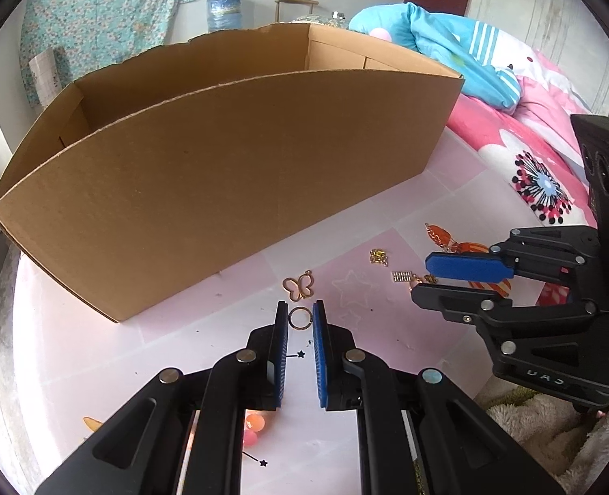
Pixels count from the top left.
**Question:** Estimate the distance that separates the gold butterfly charm near 298,287 and the large open cardboard box near 218,180.
A. 33.8 cm
B. 16.6 cm
C. 68.7 cm
D. 8.2 cm
**Answer:** D

**Question:** Let me know the depth of the gold butterfly charm near 298,287.
A. 9.3 cm
B. 15.1 cm
**Answer:** B

**Question:** Estimate how far from the lens the large open cardboard box near 218,180 is.
A. 9.6 cm
B. 79.4 cm
C. 19.4 cm
D. 39.3 cm
**Answer:** A

**Question:** Report the depth value at the point at 502,181.
A. 24.7 cm
B. 16.1 cm
**Answer:** A

